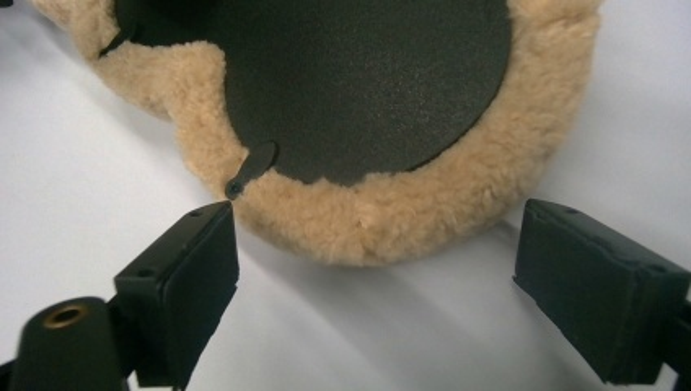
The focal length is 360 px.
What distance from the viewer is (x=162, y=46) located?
0.133 metres

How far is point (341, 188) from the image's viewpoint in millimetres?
85

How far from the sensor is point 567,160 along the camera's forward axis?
0.111m

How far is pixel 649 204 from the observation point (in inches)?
4.02

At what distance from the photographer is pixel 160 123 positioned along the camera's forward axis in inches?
6.41

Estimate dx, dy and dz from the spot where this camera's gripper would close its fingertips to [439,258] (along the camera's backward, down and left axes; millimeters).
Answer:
(-1, 14, -21)

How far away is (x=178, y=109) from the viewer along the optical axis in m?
0.116

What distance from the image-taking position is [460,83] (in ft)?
0.295

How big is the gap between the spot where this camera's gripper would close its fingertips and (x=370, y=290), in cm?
2.5

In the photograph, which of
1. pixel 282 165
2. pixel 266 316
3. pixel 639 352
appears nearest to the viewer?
pixel 639 352

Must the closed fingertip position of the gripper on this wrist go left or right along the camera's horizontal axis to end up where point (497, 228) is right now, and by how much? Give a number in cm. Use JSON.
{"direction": "right", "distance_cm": 3.9}

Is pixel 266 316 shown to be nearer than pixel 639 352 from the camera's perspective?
No

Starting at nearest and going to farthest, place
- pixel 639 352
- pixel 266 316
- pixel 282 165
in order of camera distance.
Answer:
pixel 639 352, pixel 282 165, pixel 266 316

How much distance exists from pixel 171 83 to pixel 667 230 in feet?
0.525

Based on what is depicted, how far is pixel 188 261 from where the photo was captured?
0.068 metres

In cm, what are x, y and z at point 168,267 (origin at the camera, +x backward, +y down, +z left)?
(-6.3, 1.3, 3.2)

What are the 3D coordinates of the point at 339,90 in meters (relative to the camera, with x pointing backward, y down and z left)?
(-0.093, -0.028, 0.001)

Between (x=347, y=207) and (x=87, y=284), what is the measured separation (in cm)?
13.0

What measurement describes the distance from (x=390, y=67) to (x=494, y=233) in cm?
6.0

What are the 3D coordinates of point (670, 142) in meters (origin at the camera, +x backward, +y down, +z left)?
(-0.105, -0.016, -0.097)

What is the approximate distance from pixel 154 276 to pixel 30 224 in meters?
0.157

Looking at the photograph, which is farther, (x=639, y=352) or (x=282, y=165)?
(x=282, y=165)

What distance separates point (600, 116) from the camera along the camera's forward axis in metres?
0.113

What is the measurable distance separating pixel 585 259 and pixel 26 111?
0.848 ft

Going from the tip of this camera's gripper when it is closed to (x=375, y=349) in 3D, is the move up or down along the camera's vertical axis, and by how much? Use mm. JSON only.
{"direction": "down", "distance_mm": 42}

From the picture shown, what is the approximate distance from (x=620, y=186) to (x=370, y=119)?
0.080m

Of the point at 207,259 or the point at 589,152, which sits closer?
the point at 207,259
